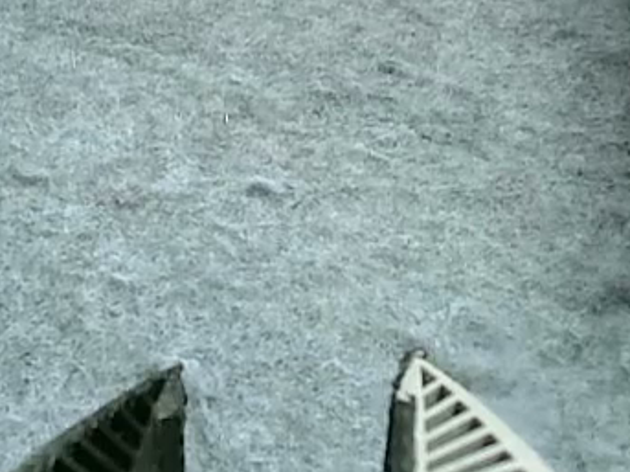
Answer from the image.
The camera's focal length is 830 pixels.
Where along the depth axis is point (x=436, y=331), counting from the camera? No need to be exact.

19 cm

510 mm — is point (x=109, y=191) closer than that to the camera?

Yes

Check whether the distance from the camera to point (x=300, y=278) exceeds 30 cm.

No

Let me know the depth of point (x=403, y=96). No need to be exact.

22 cm

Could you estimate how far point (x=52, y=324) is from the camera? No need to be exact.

19 cm

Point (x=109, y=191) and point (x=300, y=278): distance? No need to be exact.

5 cm

